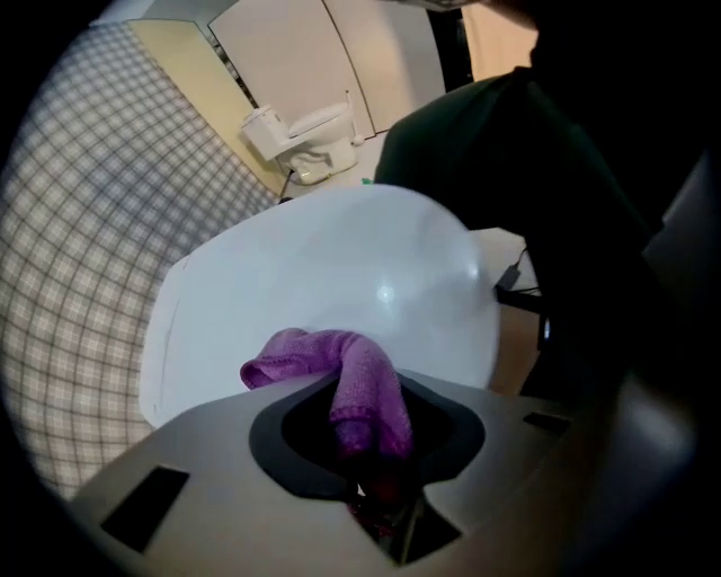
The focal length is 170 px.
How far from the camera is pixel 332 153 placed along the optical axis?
1048mm

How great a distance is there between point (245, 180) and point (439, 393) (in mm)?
1289

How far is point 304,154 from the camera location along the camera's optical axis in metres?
1.057

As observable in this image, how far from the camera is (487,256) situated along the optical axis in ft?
1.744

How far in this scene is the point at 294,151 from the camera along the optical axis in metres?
1.017

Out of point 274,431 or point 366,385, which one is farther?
point 366,385

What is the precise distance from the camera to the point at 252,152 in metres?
0.906

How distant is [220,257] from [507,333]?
2.299 feet

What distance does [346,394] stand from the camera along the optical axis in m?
0.077

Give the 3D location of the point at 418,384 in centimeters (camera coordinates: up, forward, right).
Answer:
(-5.3, 8.2, 3.0)

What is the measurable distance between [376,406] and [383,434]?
0.014 m

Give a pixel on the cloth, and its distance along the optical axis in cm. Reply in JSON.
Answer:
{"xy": [358, 378], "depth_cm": 8.7}

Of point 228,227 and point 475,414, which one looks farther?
point 228,227

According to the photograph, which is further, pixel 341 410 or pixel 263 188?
pixel 263 188

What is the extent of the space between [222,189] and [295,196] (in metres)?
0.603

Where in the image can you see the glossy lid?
[338, 265]

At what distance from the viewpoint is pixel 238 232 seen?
0.259 meters

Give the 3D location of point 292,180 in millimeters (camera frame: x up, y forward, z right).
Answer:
(939, 1302, -620)

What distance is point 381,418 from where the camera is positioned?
0.069 meters
